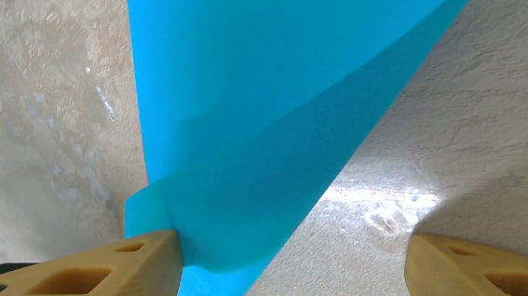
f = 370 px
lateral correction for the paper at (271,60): Left by 0.6 centimeters
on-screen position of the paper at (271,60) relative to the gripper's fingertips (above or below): Above
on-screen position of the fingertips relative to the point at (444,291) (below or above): Above
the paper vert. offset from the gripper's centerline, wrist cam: Up by 4.5 centimeters
